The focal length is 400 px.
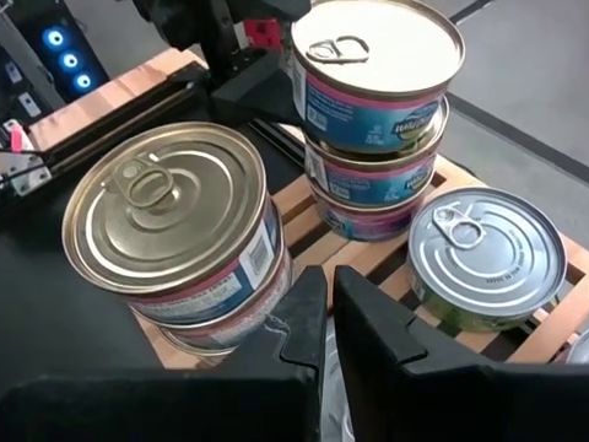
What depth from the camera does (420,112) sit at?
0.19 metres

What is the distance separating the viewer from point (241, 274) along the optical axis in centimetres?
15.8

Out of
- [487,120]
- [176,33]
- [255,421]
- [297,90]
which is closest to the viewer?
[255,421]

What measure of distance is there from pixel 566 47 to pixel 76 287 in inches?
97.57

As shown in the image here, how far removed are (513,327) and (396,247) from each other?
85 mm

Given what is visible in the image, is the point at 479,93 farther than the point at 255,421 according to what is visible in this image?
Yes

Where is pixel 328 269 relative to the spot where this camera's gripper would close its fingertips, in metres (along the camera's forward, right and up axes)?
(0.167, 0.012, -0.015)

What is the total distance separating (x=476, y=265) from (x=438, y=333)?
176mm

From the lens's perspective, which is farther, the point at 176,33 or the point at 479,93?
the point at 479,93

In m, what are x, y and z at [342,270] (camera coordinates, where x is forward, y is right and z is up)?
(0.101, 0.012, -0.013)

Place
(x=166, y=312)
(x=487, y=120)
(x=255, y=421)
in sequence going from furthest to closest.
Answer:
(x=487, y=120), (x=166, y=312), (x=255, y=421)

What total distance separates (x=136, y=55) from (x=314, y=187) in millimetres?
2472

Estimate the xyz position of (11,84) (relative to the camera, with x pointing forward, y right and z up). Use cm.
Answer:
(198.0, -141.1, 68.3)

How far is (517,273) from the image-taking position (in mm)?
220

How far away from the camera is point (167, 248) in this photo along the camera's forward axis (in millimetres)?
154

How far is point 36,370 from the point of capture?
44.6 centimetres

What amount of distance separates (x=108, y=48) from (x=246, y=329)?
2726mm

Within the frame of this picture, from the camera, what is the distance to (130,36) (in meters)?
2.48

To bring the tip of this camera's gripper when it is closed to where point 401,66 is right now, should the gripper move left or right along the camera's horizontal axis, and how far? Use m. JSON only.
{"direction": "right", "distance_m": 0.038}

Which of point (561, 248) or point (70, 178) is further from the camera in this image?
point (70, 178)

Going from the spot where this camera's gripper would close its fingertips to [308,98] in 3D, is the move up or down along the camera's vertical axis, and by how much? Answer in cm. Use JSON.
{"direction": "up", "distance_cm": 7.9}

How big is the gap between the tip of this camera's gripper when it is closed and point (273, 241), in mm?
71

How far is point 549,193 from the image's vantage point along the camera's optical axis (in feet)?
5.08

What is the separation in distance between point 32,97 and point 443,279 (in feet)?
6.98

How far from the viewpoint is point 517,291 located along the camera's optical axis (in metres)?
0.21

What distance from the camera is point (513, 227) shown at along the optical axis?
0.771ft

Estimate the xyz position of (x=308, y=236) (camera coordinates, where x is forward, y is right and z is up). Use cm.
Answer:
(29.7, 1.1, -1.1)
